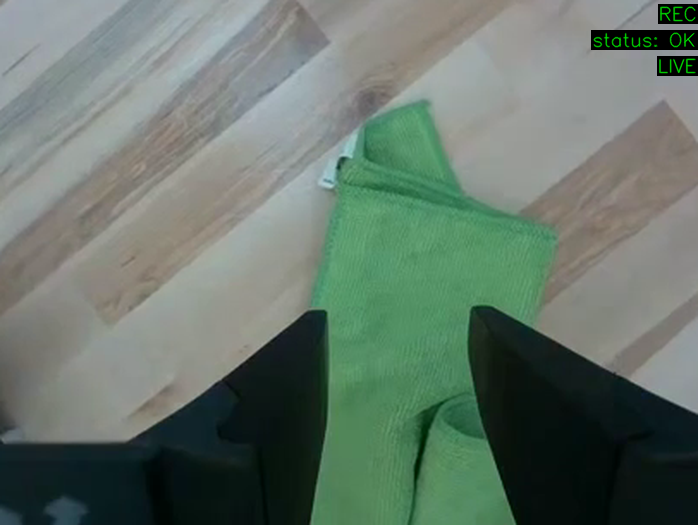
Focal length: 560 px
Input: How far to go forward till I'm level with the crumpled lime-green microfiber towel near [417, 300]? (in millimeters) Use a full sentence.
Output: Along the tool axis, the crumpled lime-green microfiber towel near [417, 300] sits beyond the tool tip by 155 mm.
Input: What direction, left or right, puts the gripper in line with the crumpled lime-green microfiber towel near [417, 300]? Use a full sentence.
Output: Compared with the jaws, the crumpled lime-green microfiber towel near [417, 300] is off to the right.
